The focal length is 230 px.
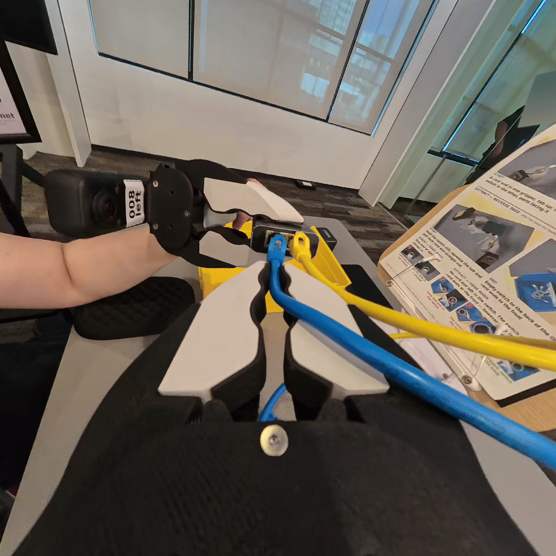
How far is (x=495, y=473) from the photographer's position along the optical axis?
39.4 centimetres

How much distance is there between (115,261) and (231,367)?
354mm

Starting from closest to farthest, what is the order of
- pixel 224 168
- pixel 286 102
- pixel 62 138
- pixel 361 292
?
pixel 224 168
pixel 361 292
pixel 62 138
pixel 286 102

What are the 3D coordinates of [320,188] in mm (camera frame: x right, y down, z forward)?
(610, -1292, 3352)

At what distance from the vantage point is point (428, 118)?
285.4cm

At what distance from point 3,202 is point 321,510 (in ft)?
3.48

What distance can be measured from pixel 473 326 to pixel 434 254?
5.34 inches

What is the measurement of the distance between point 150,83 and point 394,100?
8.864 feet

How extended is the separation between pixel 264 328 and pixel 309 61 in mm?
3028

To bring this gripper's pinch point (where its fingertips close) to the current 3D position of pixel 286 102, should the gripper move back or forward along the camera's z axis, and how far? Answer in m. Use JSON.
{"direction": "forward", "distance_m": 2.422}

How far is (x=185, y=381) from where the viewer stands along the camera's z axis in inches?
2.61

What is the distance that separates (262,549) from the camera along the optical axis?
0.04 metres

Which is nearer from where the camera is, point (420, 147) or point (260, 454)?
point (260, 454)

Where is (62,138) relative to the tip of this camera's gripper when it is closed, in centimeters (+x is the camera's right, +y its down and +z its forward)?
(-185.6, -119.5, 186.5)

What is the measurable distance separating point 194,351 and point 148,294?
1.378 ft

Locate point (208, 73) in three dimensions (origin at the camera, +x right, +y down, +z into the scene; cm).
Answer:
(-65.8, -193.5, 221.3)

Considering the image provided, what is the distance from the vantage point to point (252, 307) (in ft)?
0.31

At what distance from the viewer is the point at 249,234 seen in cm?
56.2

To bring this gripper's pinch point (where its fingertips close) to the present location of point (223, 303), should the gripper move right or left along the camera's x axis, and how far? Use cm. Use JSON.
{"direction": "left", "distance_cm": 2.1}

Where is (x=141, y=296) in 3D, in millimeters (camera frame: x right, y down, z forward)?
(-251, 33, 429)

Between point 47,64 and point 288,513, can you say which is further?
point 47,64

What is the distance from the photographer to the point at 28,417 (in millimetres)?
393

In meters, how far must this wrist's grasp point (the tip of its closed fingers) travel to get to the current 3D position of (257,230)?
0.05

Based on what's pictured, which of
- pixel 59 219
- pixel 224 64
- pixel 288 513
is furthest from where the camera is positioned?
pixel 224 64

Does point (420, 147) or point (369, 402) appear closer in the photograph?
point (369, 402)

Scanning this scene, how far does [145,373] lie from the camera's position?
6.8 centimetres

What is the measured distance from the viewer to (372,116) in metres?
2.96
